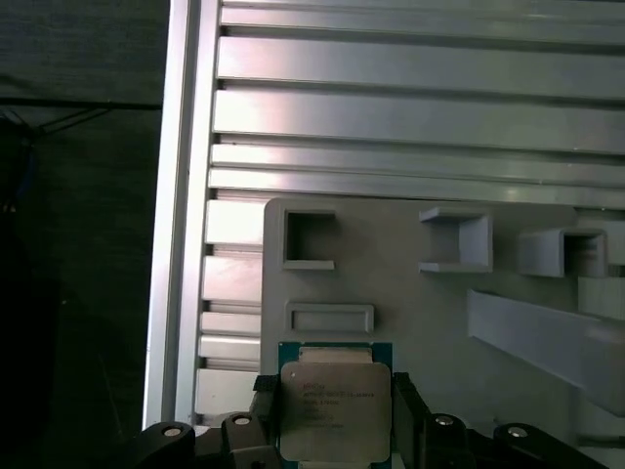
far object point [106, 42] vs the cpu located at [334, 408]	point [106, 42]
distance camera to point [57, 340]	111.3 centimeters
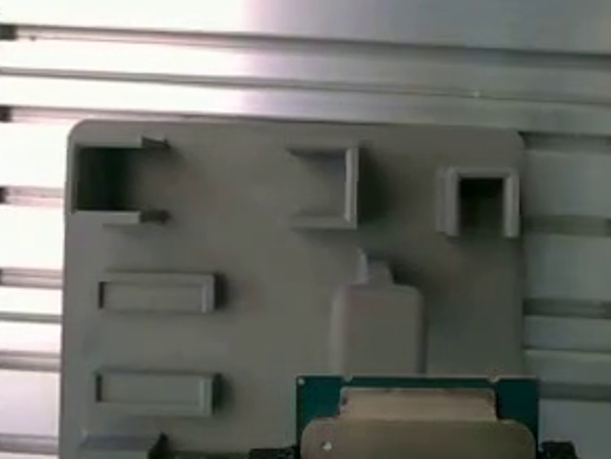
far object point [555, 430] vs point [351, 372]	point [555, 430]
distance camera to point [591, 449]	39.8 centimeters
